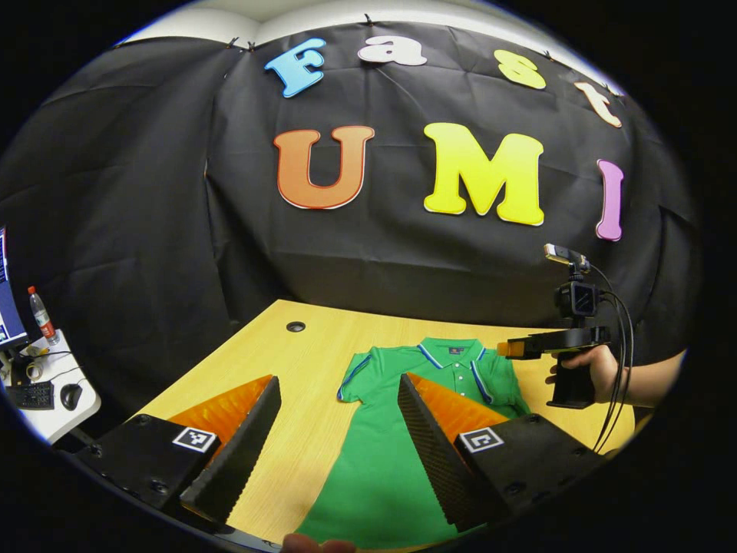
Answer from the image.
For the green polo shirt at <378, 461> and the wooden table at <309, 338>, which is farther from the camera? The wooden table.
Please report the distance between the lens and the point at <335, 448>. 276 mm.
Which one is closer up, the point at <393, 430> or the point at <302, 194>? The point at <393, 430>.
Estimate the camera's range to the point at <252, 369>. 423 mm.
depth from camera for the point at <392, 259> 651 mm.
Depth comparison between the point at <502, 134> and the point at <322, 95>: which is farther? The point at <322, 95>.
